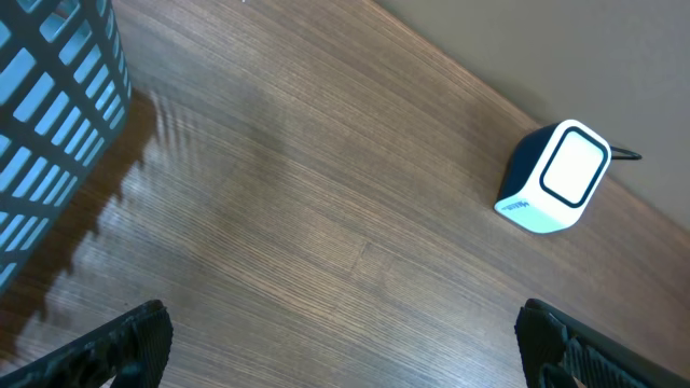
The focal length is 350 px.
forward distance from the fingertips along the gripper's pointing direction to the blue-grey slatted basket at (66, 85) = 0.138 m
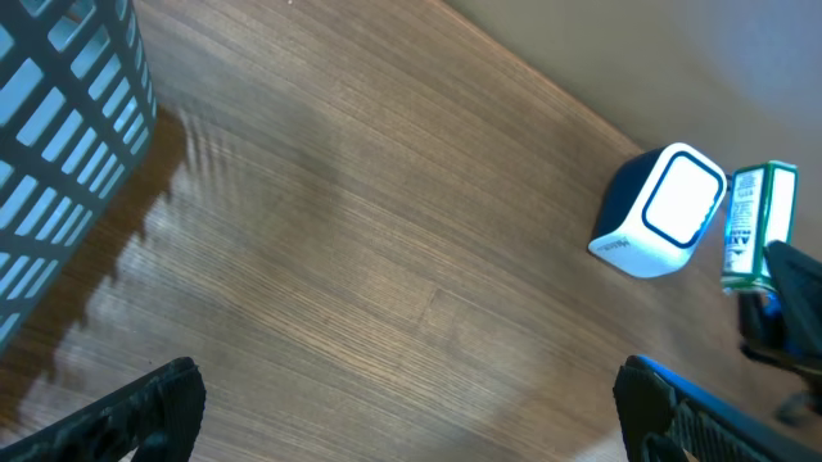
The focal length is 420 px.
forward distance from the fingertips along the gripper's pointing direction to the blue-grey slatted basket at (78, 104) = 0.138 m
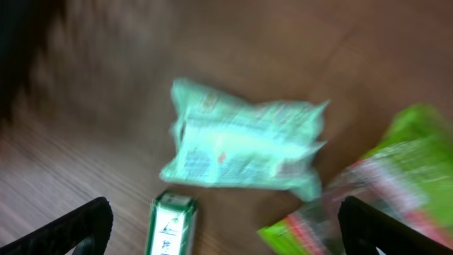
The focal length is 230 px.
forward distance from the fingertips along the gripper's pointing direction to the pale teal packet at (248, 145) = 0.081 m
